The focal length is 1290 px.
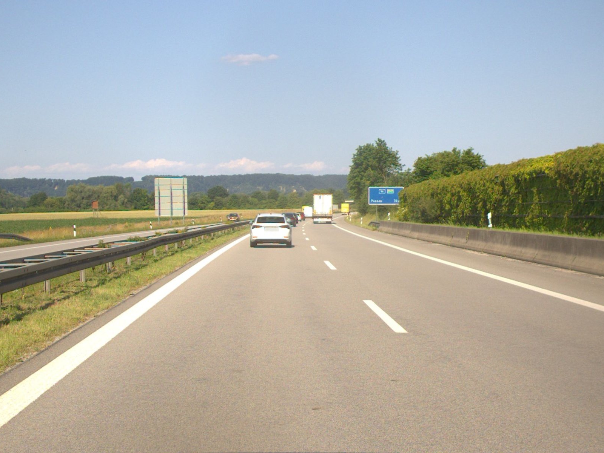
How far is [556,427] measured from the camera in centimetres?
943

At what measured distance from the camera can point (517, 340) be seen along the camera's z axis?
51.3 ft

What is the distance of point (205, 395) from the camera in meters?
11.0

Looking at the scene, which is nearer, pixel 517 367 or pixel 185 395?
pixel 185 395

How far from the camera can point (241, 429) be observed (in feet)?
30.4

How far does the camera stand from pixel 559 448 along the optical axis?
8.54 meters

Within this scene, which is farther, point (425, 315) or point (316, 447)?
point (425, 315)

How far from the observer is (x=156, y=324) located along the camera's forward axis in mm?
17622

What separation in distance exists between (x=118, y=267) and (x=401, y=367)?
746 inches

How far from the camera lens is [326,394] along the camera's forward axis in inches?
438

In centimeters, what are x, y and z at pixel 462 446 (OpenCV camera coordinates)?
(108, 146, 869)

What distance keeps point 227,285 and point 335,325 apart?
9021 mm

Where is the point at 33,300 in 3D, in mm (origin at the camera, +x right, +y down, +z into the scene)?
(-4168, 1143, 20032)

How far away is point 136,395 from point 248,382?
4.00 feet

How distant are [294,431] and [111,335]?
7250 millimetres

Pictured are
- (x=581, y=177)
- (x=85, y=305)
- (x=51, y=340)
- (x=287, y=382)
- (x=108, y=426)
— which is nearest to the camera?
(x=108, y=426)

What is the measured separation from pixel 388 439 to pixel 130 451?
176cm

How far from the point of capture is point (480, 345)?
1504 cm

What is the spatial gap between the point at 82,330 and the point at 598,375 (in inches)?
279

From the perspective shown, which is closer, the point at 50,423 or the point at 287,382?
the point at 50,423

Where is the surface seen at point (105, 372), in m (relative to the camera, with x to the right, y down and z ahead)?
(-1.89, 1.39, 12.40)

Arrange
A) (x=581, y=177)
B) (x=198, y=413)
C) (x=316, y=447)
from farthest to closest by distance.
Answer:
(x=581, y=177)
(x=198, y=413)
(x=316, y=447)

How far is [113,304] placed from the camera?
20.4 metres
